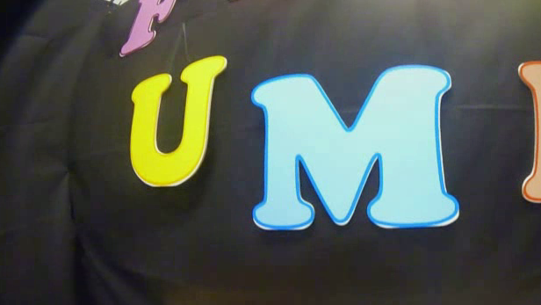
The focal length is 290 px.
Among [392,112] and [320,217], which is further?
[320,217]

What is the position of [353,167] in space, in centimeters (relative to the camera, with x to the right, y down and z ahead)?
(12.7, 2.6, 41.5)

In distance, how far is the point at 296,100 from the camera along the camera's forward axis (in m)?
0.475

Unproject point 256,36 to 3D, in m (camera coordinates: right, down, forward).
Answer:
(-0.052, -0.273, 0.553)

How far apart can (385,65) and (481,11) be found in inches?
9.61

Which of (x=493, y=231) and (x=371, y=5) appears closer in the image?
(x=493, y=231)

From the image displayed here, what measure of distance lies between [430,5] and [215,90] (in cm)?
45.6

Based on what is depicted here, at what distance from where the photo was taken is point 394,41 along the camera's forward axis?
0.427m

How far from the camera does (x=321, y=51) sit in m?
0.481

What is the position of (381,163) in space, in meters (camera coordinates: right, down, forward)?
(0.166, 0.018, 0.396)

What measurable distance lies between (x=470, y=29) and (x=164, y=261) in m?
0.871

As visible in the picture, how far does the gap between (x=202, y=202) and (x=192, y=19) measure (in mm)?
524

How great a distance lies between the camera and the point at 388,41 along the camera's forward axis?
431mm

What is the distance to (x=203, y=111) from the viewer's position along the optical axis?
56.8 centimetres

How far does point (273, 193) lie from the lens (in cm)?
47.8

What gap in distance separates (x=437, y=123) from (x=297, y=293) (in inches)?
17.15

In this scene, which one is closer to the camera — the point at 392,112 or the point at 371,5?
the point at 392,112

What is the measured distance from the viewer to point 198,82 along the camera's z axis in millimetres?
590

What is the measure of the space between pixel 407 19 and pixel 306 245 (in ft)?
1.645

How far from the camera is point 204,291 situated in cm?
59.3

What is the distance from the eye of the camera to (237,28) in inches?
22.93
